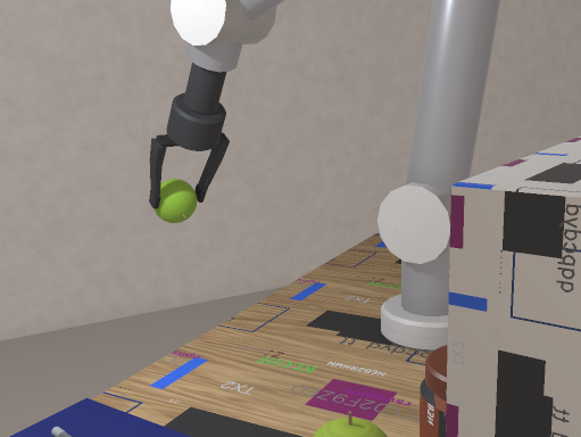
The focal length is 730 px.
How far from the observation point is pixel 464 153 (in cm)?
79.8

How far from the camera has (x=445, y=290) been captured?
838mm

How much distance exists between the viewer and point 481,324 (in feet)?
0.826

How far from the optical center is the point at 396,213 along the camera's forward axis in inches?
32.38

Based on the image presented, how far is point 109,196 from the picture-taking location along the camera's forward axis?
2902 millimetres

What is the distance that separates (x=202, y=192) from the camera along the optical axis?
1.098 metres

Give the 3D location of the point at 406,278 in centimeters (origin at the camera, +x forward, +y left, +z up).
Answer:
(85.4, -13.6, -7.0)

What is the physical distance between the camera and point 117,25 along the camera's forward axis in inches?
110.03

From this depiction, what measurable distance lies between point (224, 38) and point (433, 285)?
1.255 feet

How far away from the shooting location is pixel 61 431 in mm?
657

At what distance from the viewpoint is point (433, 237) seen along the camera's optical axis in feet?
2.627

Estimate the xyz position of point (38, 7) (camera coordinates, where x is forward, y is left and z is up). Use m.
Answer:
(2.652, 0.921, 0.770)

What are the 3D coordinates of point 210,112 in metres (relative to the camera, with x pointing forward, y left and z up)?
(0.979, 0.107, 0.143)
